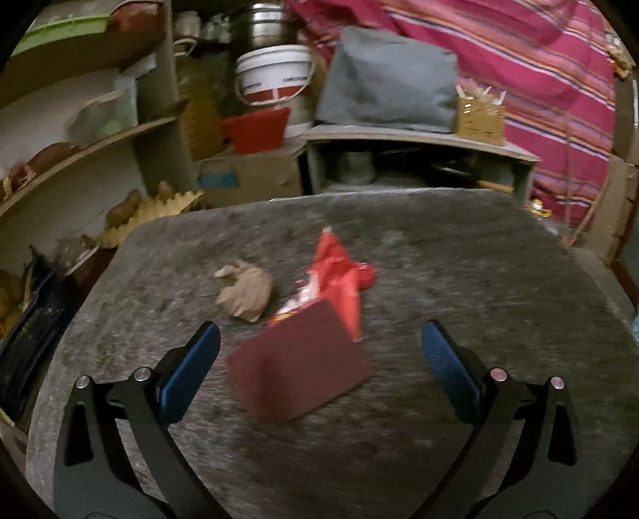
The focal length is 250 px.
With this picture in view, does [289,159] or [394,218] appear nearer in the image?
[394,218]

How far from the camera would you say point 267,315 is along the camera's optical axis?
0.697 ft

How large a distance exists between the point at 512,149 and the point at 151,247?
94.1 centimetres

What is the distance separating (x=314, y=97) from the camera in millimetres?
834

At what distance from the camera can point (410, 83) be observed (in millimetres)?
581

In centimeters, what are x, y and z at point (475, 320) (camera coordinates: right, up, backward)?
(13.5, -5.7, -17.8)

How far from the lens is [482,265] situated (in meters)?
0.230

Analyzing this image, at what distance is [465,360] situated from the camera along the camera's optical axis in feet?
0.238

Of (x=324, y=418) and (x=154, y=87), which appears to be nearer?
(x=324, y=418)

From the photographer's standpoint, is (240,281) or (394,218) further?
(394,218)

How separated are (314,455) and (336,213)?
28.8 centimetres

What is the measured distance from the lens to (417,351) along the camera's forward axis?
0.167 m

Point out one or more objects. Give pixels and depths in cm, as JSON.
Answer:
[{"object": "dark red flat packet", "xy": [300, 367], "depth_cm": 14.4}, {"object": "grey bag", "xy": [387, 76], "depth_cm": 59.3}, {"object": "white bucket", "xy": [276, 72], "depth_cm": 69.5}, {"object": "bright red crumpled wrapper", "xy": [340, 272], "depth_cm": 20.0}, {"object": "wicker box", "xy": [479, 116], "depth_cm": 53.9}, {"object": "grey stone tabletop", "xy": [459, 288], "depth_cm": 21.1}]

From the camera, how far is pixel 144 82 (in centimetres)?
48.0

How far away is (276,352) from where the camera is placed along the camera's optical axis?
14.8cm

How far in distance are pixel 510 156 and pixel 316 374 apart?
790mm

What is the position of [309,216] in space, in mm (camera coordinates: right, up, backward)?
(-14, 53, -335)

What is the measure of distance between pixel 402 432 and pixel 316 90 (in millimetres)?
1042
